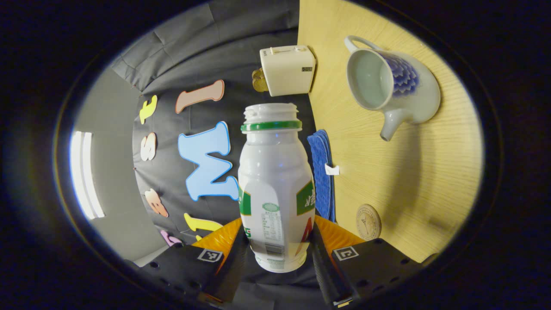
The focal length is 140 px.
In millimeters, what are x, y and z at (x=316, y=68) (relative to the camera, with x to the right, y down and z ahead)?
(131, -329, 347)

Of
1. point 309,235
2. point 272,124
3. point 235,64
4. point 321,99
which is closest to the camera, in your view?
point 272,124

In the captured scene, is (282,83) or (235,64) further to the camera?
(235,64)

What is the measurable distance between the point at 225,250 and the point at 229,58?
34.14 inches

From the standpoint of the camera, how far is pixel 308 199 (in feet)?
0.29

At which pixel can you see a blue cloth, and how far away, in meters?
(322, 176), 0.449 meters

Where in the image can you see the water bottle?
[275, 185]

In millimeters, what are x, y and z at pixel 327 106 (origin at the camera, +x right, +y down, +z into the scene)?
(153, -174, 369)

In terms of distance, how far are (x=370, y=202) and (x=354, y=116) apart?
0.644ft

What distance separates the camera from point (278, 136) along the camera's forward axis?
7.7 cm

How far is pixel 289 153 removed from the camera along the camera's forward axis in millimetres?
81

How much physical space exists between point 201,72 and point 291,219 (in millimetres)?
890

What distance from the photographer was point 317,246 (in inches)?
3.01

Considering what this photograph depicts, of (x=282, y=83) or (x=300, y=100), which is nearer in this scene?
(x=282, y=83)

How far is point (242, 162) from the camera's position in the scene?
8.6 cm

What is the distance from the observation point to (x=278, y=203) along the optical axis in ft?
0.26

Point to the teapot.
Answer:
(389, 88)

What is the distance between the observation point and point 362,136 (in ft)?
0.73

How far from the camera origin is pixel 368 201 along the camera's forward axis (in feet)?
0.70

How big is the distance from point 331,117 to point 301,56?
22.3cm
